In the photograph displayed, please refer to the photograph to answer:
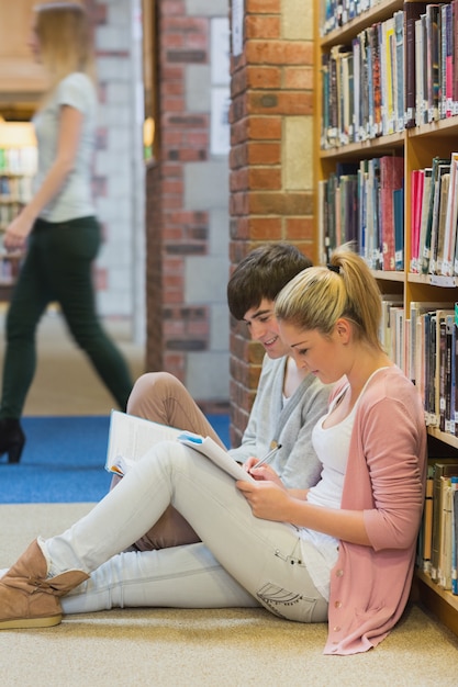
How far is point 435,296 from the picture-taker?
106 inches

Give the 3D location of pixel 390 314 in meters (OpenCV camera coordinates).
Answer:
(0.39, -0.07, 2.84)

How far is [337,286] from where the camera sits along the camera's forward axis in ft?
7.69

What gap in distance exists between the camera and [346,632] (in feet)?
7.87

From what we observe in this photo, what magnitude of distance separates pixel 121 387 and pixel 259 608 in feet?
5.76

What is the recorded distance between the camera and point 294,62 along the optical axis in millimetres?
3627

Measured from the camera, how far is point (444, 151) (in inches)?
105

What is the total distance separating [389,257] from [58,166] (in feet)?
5.78

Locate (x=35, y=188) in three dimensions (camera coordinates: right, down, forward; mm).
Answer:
(-714, -574, 4375)

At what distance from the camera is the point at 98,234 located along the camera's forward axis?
4.40m

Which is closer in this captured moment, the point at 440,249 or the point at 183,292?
the point at 440,249

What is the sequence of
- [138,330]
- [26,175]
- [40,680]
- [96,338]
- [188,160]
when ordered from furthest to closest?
[26,175] > [138,330] > [188,160] > [96,338] > [40,680]

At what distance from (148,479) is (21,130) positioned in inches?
468

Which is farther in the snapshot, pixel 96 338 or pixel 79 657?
pixel 96 338

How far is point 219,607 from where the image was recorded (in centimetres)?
267

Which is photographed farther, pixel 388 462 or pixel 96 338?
pixel 96 338

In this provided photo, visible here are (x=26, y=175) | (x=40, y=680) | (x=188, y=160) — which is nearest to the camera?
(x=40, y=680)

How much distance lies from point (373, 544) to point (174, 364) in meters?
3.39

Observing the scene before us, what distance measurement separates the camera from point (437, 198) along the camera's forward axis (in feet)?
8.09

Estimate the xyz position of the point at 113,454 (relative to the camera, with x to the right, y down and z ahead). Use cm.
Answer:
(-26, 25, 271)

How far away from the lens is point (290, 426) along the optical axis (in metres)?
2.70

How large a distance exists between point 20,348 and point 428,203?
2.20 meters

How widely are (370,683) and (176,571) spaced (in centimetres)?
55
